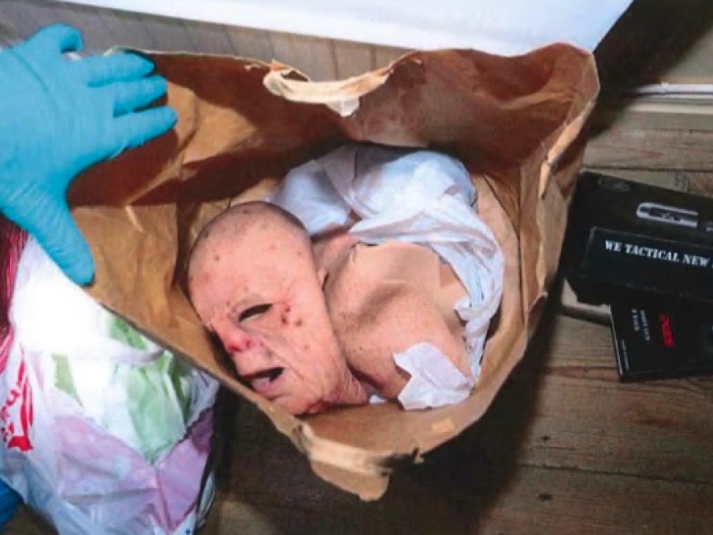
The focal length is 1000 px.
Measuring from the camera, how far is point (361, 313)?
3.12 feet

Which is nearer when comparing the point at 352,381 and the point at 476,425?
the point at 352,381

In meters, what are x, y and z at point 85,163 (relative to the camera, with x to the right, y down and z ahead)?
(-0.22, -0.09, 0.82)

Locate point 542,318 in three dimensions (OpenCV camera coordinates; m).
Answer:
(0.22, 0.06, 1.17)

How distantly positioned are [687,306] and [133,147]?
24.7 inches

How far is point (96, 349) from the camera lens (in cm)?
97

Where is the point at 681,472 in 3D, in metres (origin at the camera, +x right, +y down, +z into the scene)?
(0.37, 0.23, 1.13)

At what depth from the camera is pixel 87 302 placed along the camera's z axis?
0.97 metres

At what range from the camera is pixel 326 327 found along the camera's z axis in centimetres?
93

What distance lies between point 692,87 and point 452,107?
1.24 ft

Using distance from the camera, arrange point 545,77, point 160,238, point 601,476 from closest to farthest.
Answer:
point 545,77
point 160,238
point 601,476

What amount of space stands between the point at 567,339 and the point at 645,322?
0.30 ft

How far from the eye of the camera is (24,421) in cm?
99

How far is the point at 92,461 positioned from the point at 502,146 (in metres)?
0.51

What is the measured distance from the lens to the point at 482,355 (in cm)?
97

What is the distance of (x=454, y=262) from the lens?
3.18 ft

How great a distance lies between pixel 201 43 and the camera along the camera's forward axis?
966mm

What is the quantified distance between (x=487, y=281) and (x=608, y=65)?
0.31 m

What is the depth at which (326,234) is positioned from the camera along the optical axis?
1036 millimetres

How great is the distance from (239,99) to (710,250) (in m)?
0.51

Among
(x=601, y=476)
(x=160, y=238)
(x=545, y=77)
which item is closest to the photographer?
(x=545, y=77)

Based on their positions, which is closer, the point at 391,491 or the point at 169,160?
the point at 169,160
